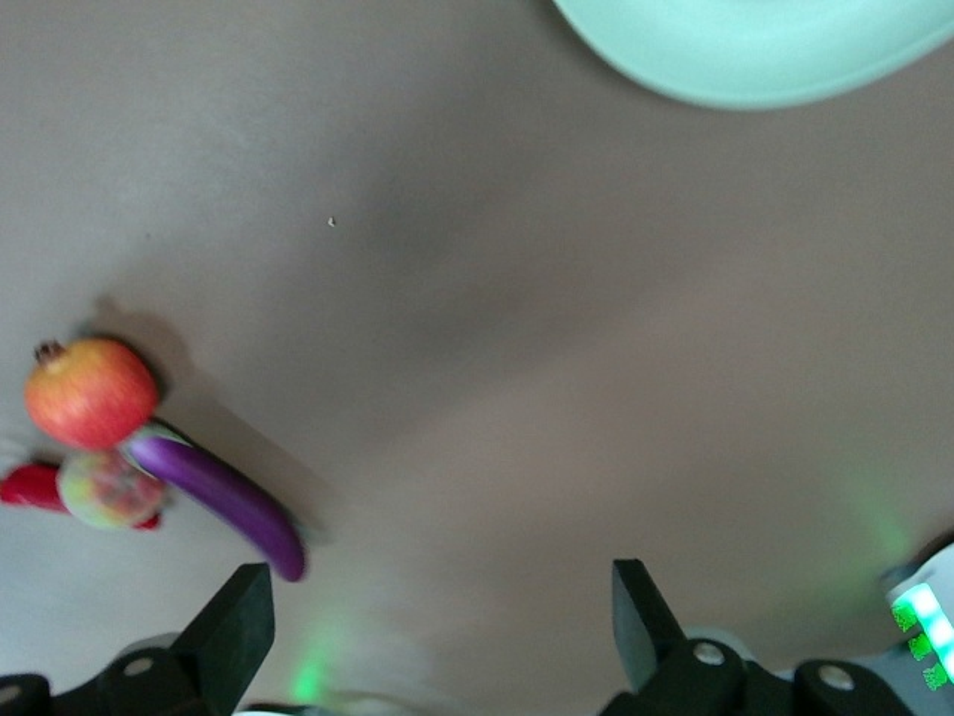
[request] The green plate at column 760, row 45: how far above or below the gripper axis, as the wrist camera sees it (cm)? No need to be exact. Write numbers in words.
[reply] Nineteen centimetres up.
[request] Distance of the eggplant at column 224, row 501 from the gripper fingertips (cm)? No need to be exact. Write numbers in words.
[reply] Thirty-nine centimetres.
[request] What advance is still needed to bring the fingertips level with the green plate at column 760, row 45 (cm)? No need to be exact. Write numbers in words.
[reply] Eleven centimetres.
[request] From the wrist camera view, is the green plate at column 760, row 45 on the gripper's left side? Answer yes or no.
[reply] No.
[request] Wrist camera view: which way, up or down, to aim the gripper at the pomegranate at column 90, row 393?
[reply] Up.
